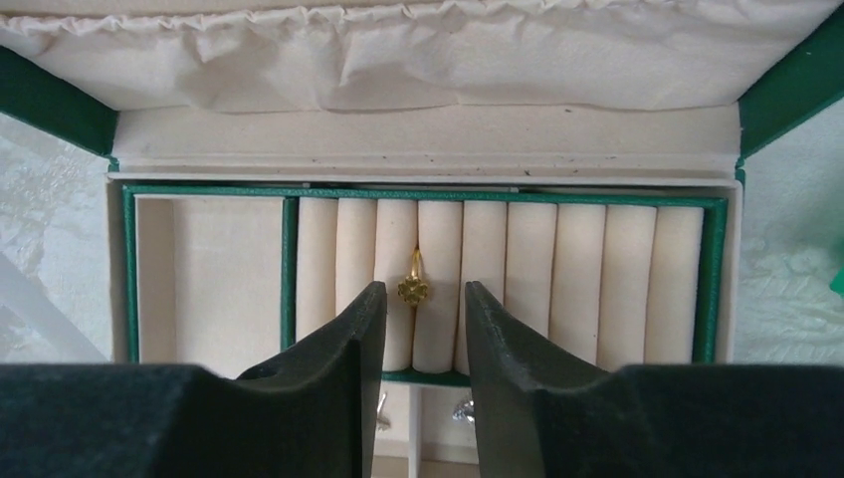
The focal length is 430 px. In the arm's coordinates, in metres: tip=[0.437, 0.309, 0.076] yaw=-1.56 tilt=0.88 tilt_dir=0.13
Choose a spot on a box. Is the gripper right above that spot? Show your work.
Box: pixel (209, 169)
Where the gripper would land: (427, 288)
Gap right in the image ≈ -0.081 m
Gap up in the image ≈ 0.043 m
Image right, in the arm's axes = (cos(yaw), sin(yaw)) = (cos(-1.56), sin(-1.56)) = (0.011, -1.000)
Image up, in the arm's axes = (-sin(yaw), cos(yaw)) = (1.000, 0.011)
Move = gap right × image right + gap up × image up = -0.081 × (0.011, -1.000) + 0.043 × (1.000, 0.011) = (0.042, 0.081) m
Goal = tip + move = (0.437, 0.309) + (0.042, 0.081) = (0.479, 0.390) m
Distance to move = √(0.042² + 0.081²) = 0.091 m
Lined up (within 0.02 m)? 0.091 ≥ 0.02, so no
